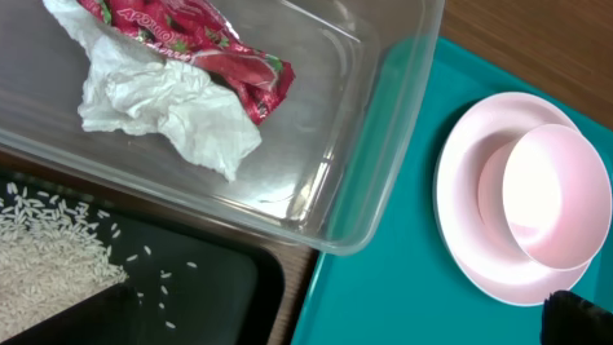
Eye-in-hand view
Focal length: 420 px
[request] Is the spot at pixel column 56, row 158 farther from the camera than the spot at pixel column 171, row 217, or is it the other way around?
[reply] spot at pixel column 171, row 217
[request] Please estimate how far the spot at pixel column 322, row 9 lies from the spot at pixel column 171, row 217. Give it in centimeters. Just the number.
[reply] 19.5
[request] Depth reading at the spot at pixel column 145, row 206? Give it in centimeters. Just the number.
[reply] 29.2
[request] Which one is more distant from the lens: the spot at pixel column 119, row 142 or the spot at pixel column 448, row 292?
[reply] spot at pixel column 448, row 292
